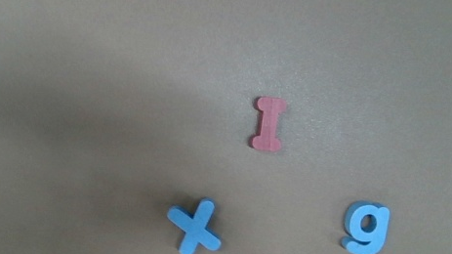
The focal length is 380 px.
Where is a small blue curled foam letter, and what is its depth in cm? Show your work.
Position in the image: (366, 239)
Edges: (344, 225), (386, 233)
Apparent span = √((386 − 344)² + (233 − 225)²) = 43 px
True span ≈ 2.5 cm
Distance from the camera = focal length × true span / apparent span = 380 × 2.5 / 43 = 22.1 cm
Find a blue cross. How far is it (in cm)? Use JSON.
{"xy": [193, 226], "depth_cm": 22.8}
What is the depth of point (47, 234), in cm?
23.6
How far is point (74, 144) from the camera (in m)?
0.23
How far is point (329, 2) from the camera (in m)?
0.22
